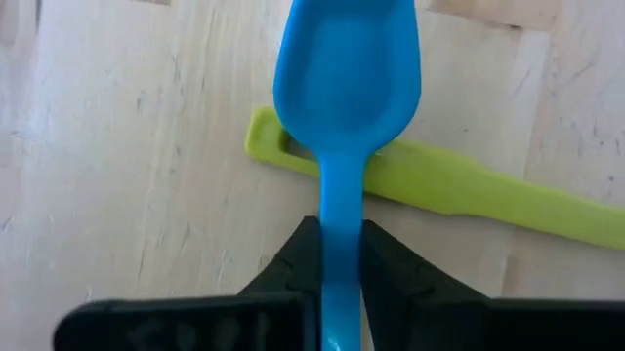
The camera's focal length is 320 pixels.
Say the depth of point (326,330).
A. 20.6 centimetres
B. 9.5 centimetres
B
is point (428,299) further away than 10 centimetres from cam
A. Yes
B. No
B
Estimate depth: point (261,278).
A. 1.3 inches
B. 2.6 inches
B
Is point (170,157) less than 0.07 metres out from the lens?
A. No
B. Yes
A
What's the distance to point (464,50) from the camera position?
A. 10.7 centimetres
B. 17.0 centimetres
A
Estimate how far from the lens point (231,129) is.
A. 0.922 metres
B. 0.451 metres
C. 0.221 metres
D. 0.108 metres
D
